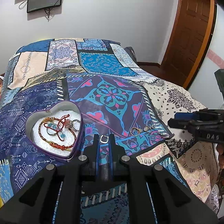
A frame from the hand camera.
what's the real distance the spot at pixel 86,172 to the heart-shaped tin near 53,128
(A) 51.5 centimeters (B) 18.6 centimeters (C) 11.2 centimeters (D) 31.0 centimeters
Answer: (C) 11.2 centimeters
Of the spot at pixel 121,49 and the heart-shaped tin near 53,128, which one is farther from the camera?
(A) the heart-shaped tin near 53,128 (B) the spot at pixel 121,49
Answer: (B) the spot at pixel 121,49
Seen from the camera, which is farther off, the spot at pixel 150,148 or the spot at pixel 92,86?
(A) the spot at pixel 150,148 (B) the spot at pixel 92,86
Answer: (B) the spot at pixel 92,86
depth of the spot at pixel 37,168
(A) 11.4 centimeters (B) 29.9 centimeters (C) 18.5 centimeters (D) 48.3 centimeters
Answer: (A) 11.4 centimeters
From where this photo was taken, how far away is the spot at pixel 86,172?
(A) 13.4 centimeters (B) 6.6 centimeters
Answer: (B) 6.6 centimeters
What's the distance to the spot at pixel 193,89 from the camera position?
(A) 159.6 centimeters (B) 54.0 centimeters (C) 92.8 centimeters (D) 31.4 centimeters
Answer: (C) 92.8 centimeters
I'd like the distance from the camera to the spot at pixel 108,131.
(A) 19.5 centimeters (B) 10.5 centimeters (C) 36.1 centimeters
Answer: (A) 19.5 centimeters
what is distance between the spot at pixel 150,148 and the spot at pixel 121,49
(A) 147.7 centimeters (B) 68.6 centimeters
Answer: (B) 68.6 centimeters
